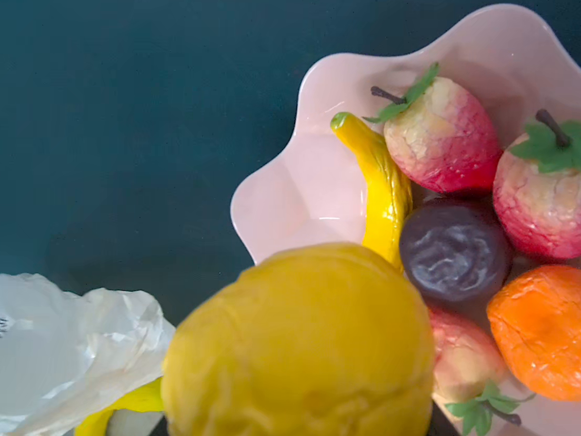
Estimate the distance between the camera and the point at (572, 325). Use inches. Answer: From where the picture was taken, the point at (572, 325) is about 6.4 in away.
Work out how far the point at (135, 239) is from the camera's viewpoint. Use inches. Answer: Judging by eye, the point at (135, 239) is 15.1 in from the camera.
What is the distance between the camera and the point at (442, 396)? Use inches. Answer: Judging by eye, the point at (442, 396) is 7.6 in from the camera.
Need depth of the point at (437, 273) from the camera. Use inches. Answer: The distance between the lens and the point at (437, 273) is 7.6 in.
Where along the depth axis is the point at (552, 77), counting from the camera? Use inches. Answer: Along the camera's viewing axis, the point at (552, 77) is 6.8 in out.
